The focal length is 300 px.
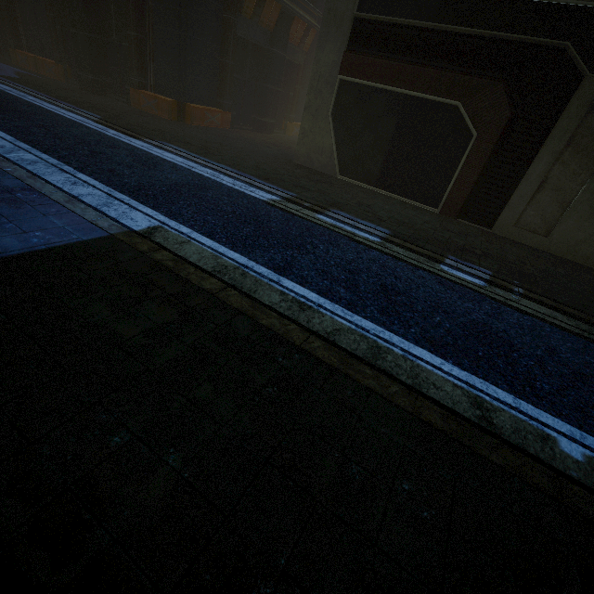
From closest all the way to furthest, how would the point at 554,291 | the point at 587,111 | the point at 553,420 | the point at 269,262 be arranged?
the point at 553,420 → the point at 269,262 → the point at 554,291 → the point at 587,111

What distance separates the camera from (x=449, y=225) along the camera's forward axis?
9398 mm

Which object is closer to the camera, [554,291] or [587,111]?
[554,291]

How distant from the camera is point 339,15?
9.99 meters

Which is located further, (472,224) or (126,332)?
(472,224)

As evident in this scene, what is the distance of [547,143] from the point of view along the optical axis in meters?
8.59

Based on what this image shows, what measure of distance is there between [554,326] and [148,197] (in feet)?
25.4

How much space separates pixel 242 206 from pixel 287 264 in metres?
2.60

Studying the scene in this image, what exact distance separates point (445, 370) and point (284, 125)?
22.4 m

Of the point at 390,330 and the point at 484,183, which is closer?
the point at 390,330

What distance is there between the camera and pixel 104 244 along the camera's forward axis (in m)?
4.00

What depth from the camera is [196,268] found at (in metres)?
3.98

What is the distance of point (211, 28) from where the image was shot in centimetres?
1406

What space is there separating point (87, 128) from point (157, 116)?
6486 millimetres

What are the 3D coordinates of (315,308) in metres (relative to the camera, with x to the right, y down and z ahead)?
(0.24, 0.15, 3.88)

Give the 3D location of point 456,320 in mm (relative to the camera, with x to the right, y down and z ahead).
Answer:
(2395, 356, 4469)

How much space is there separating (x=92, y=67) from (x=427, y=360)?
21220 mm

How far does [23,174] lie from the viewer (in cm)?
527

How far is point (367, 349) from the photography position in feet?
11.3

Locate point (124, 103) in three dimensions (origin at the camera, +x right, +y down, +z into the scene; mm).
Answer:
(-9293, -10445, 16031)

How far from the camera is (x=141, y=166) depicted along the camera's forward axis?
7332mm

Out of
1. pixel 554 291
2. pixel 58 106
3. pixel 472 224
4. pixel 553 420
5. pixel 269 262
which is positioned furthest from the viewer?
pixel 58 106

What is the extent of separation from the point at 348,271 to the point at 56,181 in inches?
219
